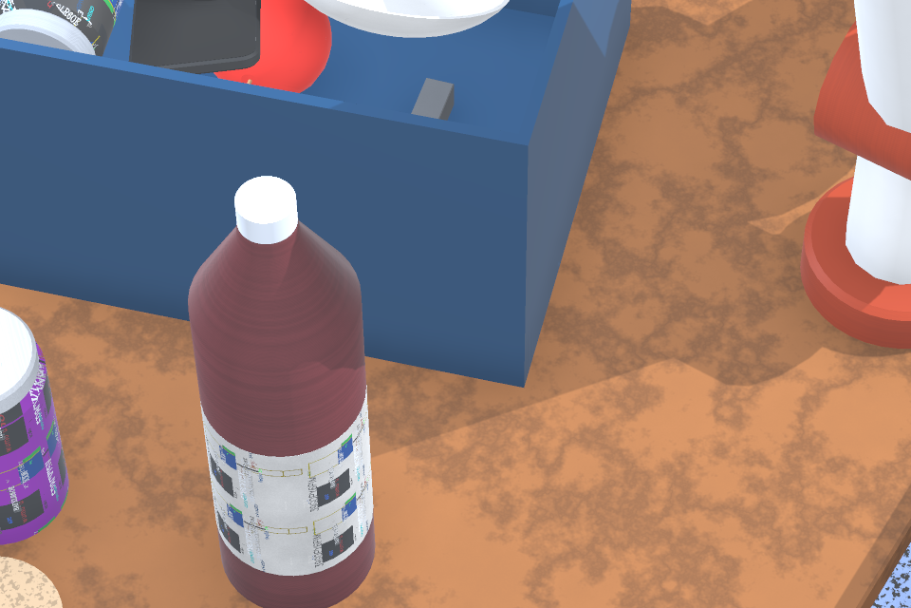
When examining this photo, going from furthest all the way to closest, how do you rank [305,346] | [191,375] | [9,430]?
[191,375] > [9,430] > [305,346]

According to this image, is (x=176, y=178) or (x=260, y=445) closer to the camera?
(x=260, y=445)

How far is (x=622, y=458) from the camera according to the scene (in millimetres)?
1707

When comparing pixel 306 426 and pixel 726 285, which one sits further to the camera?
pixel 726 285

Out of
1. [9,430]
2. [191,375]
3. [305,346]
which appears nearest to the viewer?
[305,346]

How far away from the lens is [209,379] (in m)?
1.495

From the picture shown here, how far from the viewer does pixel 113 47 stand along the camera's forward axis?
1.903 meters

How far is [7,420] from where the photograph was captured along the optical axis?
158.3 cm

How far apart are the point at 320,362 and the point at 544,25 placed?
50.7 cm

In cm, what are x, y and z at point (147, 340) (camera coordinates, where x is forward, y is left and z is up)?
(176.2, 18.5, -2.2)

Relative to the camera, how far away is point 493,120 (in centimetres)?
186.2

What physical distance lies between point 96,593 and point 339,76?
40.7 cm

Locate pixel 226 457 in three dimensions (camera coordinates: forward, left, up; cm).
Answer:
(154.2, 12.0, -8.1)

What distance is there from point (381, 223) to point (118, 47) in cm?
33.3

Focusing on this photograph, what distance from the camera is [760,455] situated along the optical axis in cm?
170.7

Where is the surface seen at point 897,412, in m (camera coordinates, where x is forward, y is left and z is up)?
(1.725, -0.260, -0.064)

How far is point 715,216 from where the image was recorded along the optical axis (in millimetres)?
1817

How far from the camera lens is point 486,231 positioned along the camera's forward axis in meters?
1.630

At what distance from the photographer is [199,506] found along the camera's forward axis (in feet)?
5.541

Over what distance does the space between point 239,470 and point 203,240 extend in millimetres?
205

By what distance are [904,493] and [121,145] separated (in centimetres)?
49.0

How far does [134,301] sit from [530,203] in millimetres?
285
